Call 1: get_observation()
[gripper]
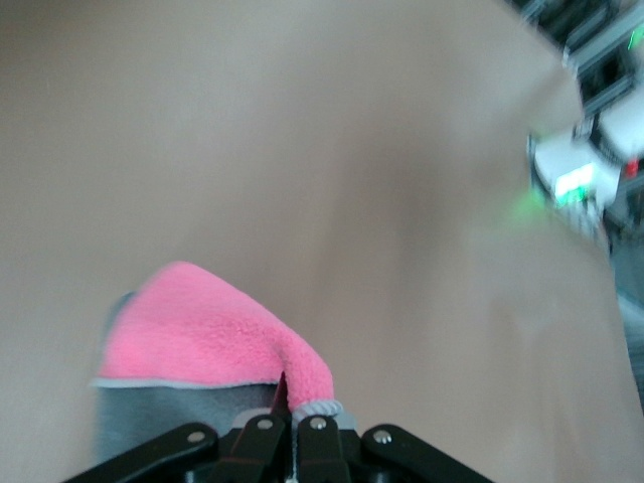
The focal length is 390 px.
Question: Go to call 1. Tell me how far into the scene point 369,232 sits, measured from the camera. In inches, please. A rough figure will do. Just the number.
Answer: 23

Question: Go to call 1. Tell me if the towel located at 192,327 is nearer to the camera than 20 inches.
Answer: Yes

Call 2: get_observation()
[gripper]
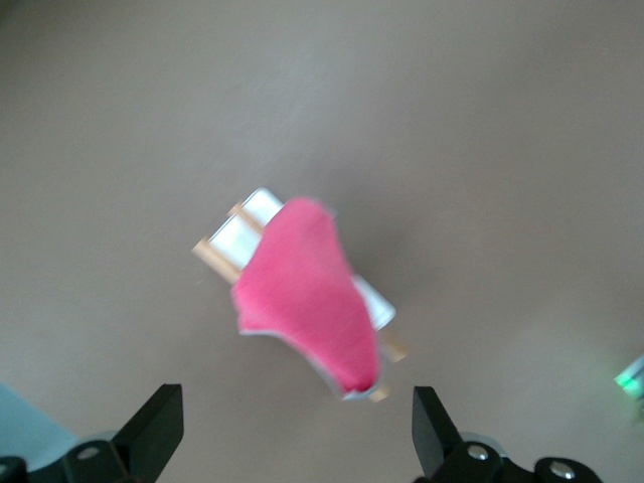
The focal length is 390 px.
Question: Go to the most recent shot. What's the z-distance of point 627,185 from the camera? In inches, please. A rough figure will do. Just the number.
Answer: 22

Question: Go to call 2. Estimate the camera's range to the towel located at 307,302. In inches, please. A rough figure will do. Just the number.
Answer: 14

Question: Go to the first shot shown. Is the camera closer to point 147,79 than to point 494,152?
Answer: Yes

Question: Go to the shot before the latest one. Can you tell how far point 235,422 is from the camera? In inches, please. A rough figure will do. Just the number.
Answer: 5

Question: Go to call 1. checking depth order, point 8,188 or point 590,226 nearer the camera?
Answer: point 8,188

